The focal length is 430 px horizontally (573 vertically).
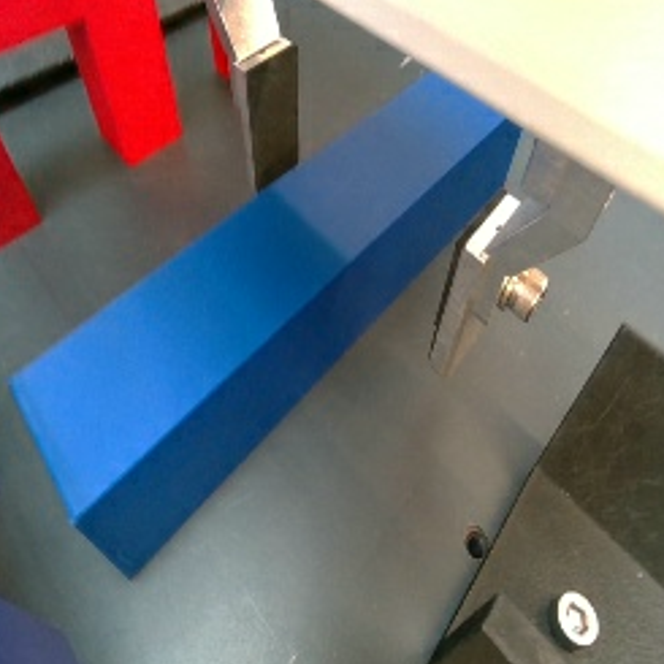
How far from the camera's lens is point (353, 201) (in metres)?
0.140

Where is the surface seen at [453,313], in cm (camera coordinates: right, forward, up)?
(3.7, 13.0, 0.4)

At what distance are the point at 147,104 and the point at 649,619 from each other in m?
0.232

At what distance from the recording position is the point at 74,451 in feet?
0.313

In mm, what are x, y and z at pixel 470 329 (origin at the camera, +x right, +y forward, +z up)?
(43, 134, 1)

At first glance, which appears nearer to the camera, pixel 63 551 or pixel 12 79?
pixel 63 551

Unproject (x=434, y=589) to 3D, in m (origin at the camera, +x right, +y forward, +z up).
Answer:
(0.029, 0.119, -0.055)

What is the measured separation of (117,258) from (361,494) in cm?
12.3

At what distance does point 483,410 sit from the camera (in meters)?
0.147

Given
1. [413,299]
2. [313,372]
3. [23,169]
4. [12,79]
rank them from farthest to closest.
[12,79]
[23,169]
[413,299]
[313,372]

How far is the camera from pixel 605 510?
0.399 feet

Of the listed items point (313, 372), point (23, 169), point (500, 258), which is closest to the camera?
point (500, 258)

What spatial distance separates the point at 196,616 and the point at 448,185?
13.3 cm

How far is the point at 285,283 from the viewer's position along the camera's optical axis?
4.81 inches

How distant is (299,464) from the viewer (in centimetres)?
13.5

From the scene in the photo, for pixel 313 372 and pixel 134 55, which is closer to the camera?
pixel 313 372

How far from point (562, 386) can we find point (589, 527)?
0.042 meters

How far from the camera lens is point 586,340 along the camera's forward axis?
0.164 meters

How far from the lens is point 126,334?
4.39 inches

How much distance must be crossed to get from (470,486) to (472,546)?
14 mm

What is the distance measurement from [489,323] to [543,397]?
2.8 centimetres

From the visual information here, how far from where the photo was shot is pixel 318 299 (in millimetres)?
123

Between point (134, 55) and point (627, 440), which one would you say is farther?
point (134, 55)
